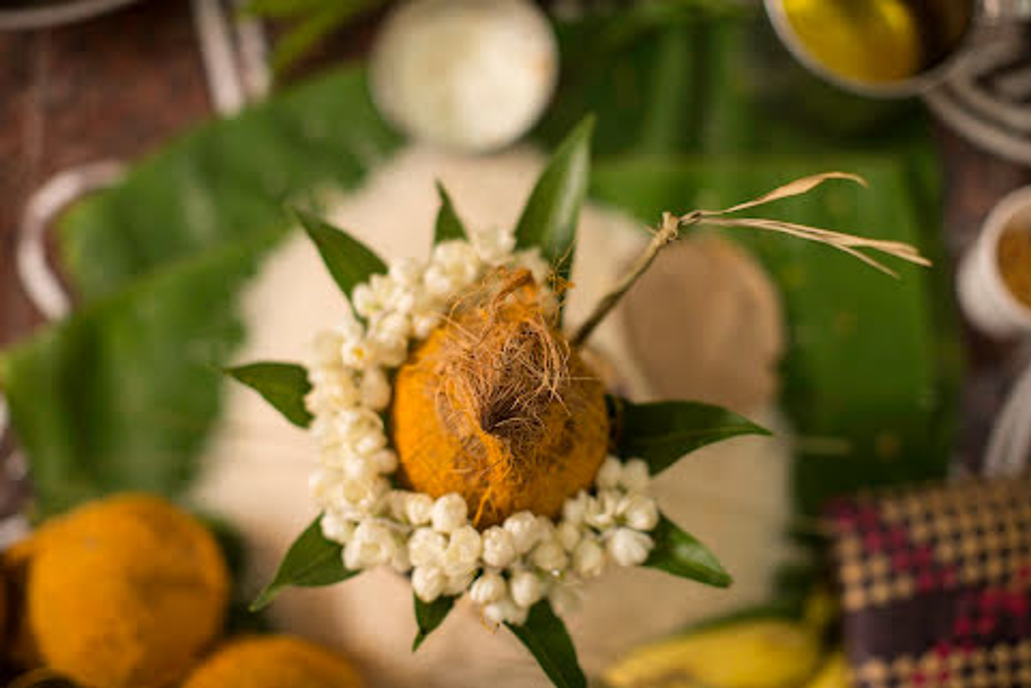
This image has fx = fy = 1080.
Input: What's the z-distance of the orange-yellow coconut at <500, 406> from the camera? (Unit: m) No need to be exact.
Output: 0.45 m
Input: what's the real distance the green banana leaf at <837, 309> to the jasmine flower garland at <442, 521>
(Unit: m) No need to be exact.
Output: 0.46 m
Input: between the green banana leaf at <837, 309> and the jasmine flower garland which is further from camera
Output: the green banana leaf
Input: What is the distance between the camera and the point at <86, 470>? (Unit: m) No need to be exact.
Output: 0.78 m
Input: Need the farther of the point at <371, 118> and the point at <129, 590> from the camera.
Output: the point at <371, 118>
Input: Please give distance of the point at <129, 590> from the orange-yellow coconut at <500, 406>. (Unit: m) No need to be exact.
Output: 0.29 m
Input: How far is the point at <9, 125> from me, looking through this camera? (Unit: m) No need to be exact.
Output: 0.91 m
